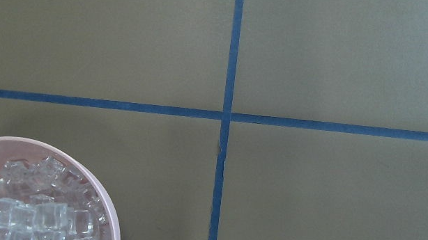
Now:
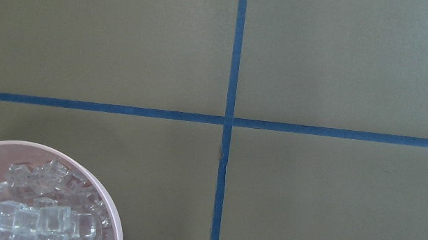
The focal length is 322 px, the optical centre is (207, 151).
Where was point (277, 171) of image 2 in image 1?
[275, 166]
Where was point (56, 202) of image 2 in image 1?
[52, 199]
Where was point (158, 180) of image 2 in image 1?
[156, 176]
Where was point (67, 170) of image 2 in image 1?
[63, 167]
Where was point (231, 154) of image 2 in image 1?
[229, 150]
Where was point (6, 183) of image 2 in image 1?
[2, 180]
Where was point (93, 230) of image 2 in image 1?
[90, 227]
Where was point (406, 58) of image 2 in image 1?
[406, 51]
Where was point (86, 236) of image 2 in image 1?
[83, 233]
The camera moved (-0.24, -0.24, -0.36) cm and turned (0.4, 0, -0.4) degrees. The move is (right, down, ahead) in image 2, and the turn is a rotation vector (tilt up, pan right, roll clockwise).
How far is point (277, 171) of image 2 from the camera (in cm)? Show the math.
Same point in image 1: (275, 166)
Lens distortion: small
Corrected for the turn = (275, 166) rotated by (-0.4, 0, 0.4) degrees = (275, 169)
Parallax in x = 275 - 277 = -2 px, too small to triangulate
Depth by eye ≈ 37.9 cm
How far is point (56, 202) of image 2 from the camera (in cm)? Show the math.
Same point in image 1: (52, 199)
Lens distortion: small
Corrected for the turn = (52, 199) rotated by (-0.4, 0, 0.4) degrees = (51, 200)
Parallax in x = 51 - 56 = -5 px, too small to triangulate
Depth by eye ≈ 34.7 cm
